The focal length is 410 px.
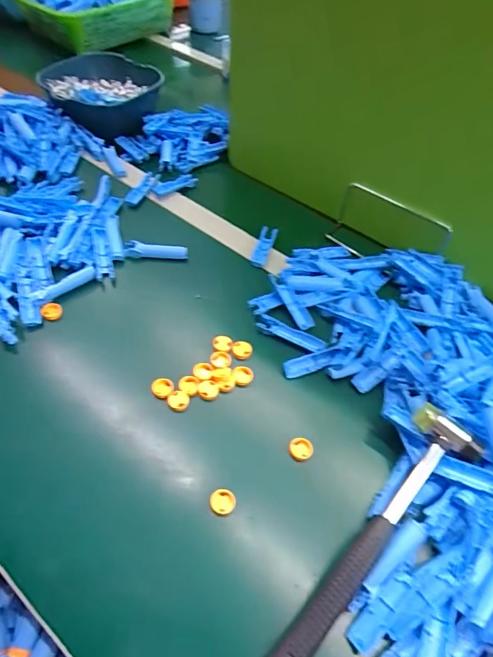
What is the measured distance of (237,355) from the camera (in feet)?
1.474

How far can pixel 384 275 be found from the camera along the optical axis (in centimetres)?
55.2

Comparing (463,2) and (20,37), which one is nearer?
(463,2)

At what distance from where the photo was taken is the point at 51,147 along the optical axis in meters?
0.644

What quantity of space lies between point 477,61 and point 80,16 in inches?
37.77

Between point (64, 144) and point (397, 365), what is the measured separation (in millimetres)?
594

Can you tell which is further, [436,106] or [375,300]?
[375,300]

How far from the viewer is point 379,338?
1.455ft

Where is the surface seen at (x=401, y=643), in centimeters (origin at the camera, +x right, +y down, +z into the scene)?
(11.2, 22.7, 29.8)

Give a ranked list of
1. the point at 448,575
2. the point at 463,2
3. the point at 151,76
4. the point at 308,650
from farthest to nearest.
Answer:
the point at 151,76 > the point at 448,575 > the point at 308,650 > the point at 463,2

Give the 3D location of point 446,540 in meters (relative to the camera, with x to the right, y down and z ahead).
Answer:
(0.167, 0.177, 0.344)

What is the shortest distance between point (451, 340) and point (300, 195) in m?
0.310

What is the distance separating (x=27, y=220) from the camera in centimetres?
52.6

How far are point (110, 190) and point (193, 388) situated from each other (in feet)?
1.155

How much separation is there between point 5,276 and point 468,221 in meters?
0.534

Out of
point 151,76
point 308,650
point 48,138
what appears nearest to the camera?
point 308,650

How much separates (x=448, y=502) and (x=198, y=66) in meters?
1.044

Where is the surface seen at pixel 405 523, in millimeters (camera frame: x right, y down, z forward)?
(129, 159, 337)

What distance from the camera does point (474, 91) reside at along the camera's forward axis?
287 millimetres

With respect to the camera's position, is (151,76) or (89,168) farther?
(151,76)

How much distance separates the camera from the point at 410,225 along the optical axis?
0.624 m

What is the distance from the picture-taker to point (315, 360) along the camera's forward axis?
17.46 inches

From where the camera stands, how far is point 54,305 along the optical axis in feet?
1.542
